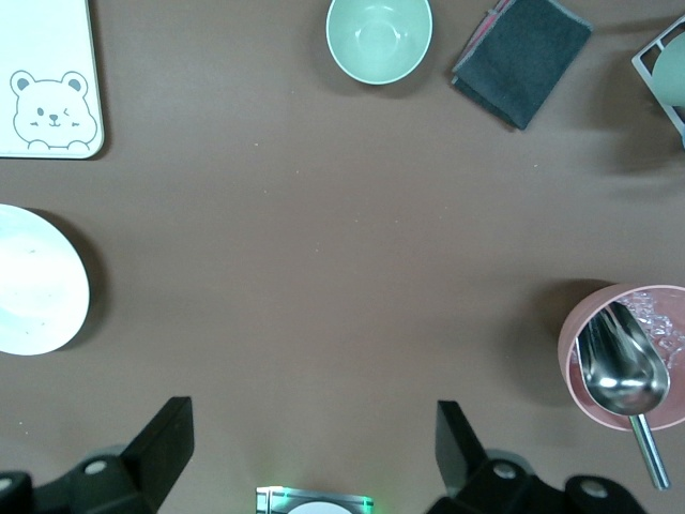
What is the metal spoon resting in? The pink bowl
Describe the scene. Several household items are spread around the edges of a plain brownish-grey surface, including bowls, a folded dark cloth, a round white dish and a white board with a bear drawing. A metal utensil rests in a pink container on the right. Black gripper parts show along the bottom edge.
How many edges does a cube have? Twelve edges
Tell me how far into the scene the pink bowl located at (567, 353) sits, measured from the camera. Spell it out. Fifty-two centimetres.
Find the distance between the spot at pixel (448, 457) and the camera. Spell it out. Thirteen centimetres.
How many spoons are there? There is one spoon.
